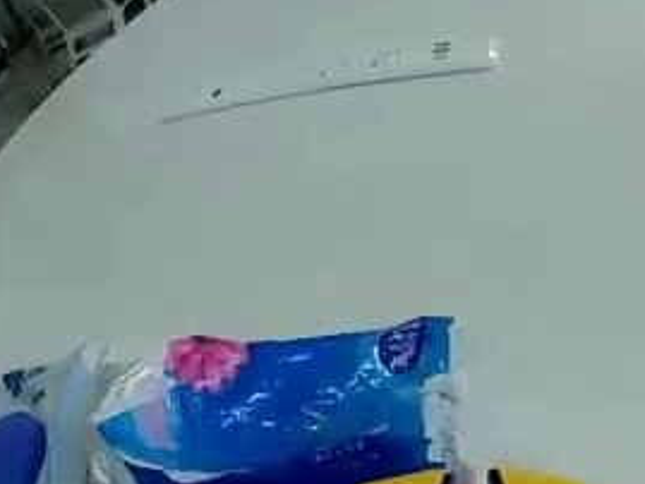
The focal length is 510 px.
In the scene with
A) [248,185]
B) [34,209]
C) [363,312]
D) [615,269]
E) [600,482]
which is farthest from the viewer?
[34,209]

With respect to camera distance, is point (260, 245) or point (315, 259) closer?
point (315, 259)

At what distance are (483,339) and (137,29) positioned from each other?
0.93m

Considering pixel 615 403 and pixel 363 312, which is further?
pixel 363 312

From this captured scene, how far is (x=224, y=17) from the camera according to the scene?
67.5cm

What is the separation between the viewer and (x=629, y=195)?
0.21m

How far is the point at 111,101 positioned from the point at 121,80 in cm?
7.1

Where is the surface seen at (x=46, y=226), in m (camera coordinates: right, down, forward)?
(-0.268, -0.014, 0.436)

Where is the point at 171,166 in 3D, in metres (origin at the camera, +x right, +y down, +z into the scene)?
(-0.125, -0.060, 0.400)

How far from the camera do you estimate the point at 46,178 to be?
52.3cm

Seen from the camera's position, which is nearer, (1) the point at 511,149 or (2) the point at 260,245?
(1) the point at 511,149

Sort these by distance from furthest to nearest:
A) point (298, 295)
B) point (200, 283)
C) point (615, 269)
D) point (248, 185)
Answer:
1. point (248, 185)
2. point (200, 283)
3. point (298, 295)
4. point (615, 269)

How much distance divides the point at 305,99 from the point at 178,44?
382 millimetres

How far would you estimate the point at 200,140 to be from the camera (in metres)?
0.41

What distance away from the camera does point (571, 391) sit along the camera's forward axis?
0.16m

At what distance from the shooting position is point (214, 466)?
0.16m

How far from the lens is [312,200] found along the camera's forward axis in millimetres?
296

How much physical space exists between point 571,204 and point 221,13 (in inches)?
25.29

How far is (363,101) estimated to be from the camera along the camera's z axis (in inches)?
13.96

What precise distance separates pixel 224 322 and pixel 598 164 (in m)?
0.21

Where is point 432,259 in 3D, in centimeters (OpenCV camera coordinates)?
(5.1, 0.8, 23.1)

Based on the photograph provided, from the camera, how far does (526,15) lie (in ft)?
1.22

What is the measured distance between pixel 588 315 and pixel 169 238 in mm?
258
